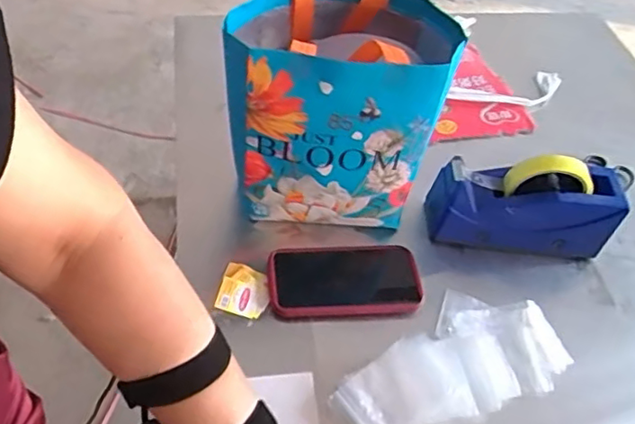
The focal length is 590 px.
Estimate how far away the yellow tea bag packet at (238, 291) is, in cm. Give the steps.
Opposite edges: (220, 284), (269, 301)
Real size ~ 5.8 cm
Apparent size = sqrt((269 - 220)**2 + (301 - 284)**2) = 52 px
Distance = focal length * real size / apparent size = 590 * 5.8 / 52 = 65.8 cm
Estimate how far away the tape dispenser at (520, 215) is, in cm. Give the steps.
Opposite edges: (429, 189), (628, 213)
Real size ~ 23.6 cm
Apparent size = sqrt((628 - 429)**2 + (213 - 189)**2) = 200 px
Distance = focal length * real size / apparent size = 590 * 23.6 / 200 = 69.6 cm
